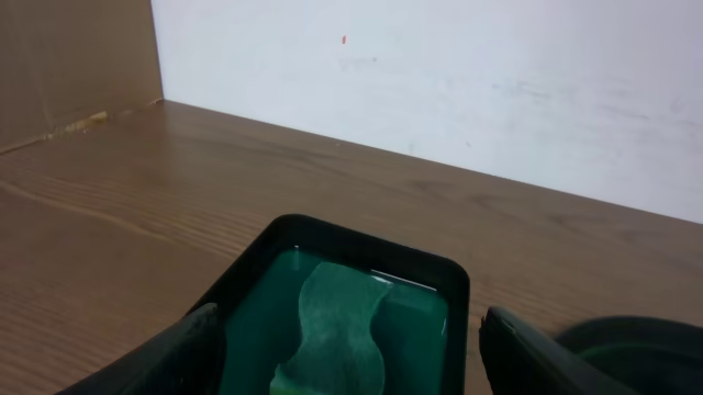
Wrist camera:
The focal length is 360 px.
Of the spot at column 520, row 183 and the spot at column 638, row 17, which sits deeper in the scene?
The spot at column 520, row 183.
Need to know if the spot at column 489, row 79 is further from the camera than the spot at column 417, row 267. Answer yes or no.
Yes.
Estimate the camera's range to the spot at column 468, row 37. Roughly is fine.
Approximately 50 centimeters.
